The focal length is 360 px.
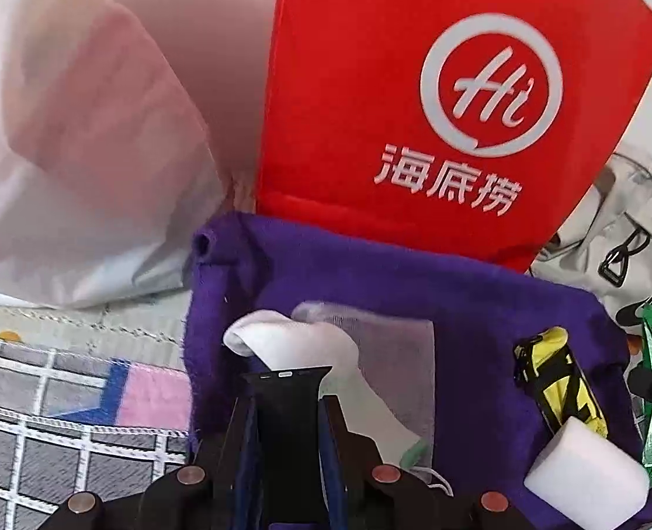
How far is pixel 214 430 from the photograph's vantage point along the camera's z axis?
0.440 ft

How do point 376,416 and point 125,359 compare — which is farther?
point 125,359

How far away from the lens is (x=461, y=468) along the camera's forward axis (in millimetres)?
174

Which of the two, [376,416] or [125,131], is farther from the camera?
[376,416]

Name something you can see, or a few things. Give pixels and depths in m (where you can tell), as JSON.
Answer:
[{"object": "black watch strap", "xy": [289, 436], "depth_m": 0.110}, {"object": "yellow-black strap", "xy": [558, 380], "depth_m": 0.205}, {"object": "red bag", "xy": [438, 85], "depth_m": 0.159}, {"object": "sheer pouch", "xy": [385, 354], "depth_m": 0.206}, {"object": "white foam block", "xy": [587, 485]}, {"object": "purple towel", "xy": [438, 307], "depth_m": 0.241}]

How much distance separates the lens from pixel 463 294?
24.5 centimetres

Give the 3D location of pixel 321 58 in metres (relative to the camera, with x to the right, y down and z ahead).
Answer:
(0.001, -0.099, 0.151)

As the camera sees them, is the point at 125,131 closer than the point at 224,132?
Yes

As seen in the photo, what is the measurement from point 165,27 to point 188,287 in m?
0.194

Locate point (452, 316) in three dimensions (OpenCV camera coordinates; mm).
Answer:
(90, 34, 242)

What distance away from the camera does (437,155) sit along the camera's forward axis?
19.0 cm

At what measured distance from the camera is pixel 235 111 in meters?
0.244

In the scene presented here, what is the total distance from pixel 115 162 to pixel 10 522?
19.0 centimetres

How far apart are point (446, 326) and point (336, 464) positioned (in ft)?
0.586

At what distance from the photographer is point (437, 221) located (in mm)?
226

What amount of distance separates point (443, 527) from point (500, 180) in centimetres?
19.7

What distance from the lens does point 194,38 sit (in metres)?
0.214

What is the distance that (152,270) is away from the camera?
7.07 inches
